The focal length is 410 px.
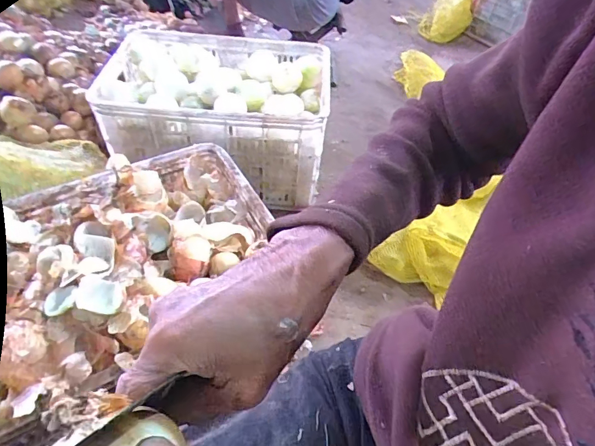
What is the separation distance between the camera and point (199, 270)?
0.63 m

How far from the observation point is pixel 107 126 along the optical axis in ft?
3.00

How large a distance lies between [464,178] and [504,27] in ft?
5.95

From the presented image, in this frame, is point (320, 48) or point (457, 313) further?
point (320, 48)

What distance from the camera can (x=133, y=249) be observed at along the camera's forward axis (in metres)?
0.60

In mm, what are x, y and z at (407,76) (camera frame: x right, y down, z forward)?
(402, -532, 1507)

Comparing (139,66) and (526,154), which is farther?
(139,66)

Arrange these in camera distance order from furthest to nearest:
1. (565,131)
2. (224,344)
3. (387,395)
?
(387,395) > (224,344) > (565,131)

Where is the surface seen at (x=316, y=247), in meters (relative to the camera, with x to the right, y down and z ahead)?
(0.010, 0.014, 0.224)

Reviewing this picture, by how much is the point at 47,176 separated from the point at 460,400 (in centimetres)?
88.2

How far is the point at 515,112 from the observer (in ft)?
0.86

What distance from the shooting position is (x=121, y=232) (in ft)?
2.00

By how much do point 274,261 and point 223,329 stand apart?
0.05 m

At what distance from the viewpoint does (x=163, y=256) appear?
664 millimetres

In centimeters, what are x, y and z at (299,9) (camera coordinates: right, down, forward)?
(0.5, -70.3, 136.4)

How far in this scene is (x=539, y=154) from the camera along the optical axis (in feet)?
0.59

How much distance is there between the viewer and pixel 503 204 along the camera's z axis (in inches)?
7.48

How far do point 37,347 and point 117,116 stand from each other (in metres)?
0.54

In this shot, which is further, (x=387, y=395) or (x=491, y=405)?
(x=387, y=395)

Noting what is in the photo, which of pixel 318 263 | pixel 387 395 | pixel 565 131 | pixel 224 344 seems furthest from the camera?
pixel 387 395

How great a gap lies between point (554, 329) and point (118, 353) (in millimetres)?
492

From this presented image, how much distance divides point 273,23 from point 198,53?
0.44m

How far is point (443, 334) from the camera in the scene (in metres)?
0.20
